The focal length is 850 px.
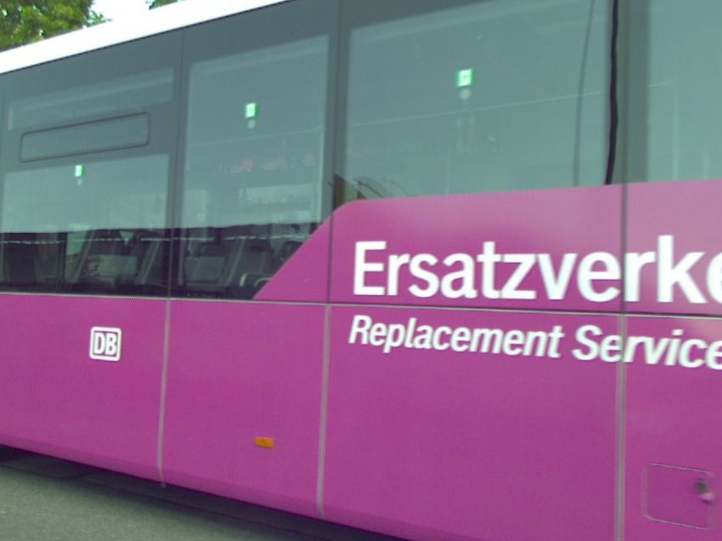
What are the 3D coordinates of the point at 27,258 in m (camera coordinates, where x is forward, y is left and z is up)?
(6.98, 2.87, 0.10)

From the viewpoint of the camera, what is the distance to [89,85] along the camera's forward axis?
5.64 metres

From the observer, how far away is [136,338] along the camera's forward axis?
5119 mm

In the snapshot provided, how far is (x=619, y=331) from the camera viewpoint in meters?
3.61

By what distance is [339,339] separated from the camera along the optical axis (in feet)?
14.3

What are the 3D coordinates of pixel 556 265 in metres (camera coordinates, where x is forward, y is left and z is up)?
(3.80, -0.81, 0.02)

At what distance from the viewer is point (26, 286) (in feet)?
22.9

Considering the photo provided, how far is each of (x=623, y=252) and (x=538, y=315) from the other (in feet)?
1.42

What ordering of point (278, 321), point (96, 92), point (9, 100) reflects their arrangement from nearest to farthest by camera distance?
point (278, 321), point (96, 92), point (9, 100)

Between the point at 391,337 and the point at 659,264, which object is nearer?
the point at 659,264

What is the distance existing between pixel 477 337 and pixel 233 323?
1458 mm

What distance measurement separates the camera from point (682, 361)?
3.51 metres

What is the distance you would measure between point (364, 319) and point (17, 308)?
9.51ft

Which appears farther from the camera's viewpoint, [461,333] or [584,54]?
[584,54]

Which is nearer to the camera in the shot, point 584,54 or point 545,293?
point 545,293

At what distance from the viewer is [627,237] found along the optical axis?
3.67 m

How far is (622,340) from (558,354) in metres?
0.26

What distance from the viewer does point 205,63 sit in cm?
514

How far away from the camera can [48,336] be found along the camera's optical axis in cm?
559

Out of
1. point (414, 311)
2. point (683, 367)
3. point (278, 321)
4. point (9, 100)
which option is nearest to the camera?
point (683, 367)

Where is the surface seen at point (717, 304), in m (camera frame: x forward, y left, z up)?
(3.49, -1.33, -0.12)

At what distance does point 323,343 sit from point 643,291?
153 centimetres

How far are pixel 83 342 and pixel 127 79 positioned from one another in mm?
1726
